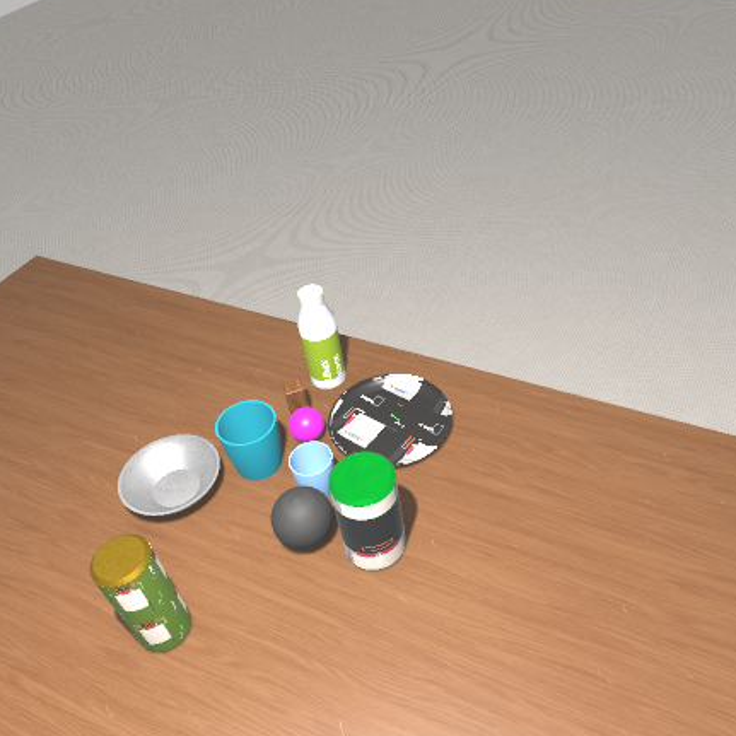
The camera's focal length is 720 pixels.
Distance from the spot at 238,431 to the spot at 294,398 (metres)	0.078
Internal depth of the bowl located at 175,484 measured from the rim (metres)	0.028
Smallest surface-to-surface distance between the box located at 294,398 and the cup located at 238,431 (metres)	0.035
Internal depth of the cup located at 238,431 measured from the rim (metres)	0.068
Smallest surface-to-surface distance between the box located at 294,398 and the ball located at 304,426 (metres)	0.007
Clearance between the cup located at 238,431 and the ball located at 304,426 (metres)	0.017
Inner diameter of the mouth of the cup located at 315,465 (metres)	0.046
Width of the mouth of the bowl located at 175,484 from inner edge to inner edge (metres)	0.110
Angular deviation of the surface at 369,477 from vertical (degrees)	90
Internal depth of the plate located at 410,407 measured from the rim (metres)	0.010
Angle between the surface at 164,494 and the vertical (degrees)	89
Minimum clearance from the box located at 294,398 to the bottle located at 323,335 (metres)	0.036
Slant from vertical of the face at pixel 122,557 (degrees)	90
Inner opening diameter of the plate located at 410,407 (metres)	0.148
